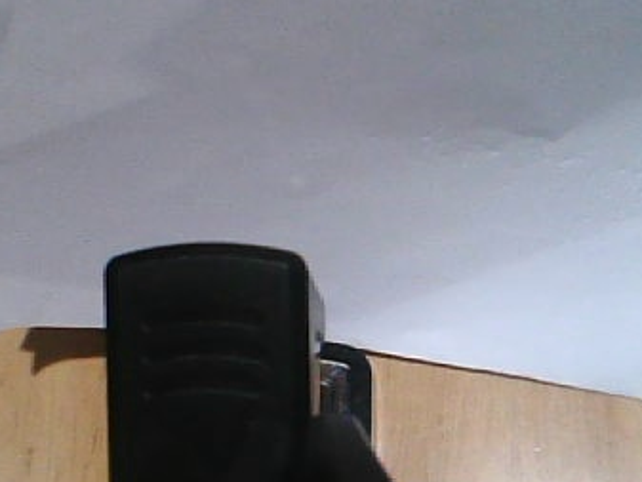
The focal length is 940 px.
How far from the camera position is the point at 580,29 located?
26.0cm

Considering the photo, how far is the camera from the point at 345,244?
0.811 feet

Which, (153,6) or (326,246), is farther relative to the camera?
(153,6)

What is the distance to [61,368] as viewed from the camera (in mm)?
246

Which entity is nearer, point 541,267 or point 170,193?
point 541,267

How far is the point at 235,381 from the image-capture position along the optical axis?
141mm

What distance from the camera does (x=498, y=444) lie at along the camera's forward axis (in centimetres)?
22.1

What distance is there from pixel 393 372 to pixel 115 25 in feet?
0.46

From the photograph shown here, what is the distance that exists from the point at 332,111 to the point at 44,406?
11.1cm

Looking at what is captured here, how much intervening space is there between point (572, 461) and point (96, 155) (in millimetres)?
154

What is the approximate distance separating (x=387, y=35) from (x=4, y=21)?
12.2 cm

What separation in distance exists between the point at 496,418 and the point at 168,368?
106 mm

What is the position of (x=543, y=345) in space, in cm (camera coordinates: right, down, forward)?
(5.3, 2.5, 22.8)

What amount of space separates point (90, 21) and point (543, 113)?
0.14 meters

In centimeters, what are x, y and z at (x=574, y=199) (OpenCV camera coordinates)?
(6.4, -1.1, 24.1)

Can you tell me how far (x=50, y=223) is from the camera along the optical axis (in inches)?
10.41

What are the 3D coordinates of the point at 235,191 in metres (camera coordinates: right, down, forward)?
(-0.024, -0.014, 0.260)

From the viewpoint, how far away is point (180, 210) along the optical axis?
10.22 inches

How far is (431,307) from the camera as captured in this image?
0.24m

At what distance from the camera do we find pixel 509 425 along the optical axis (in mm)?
222
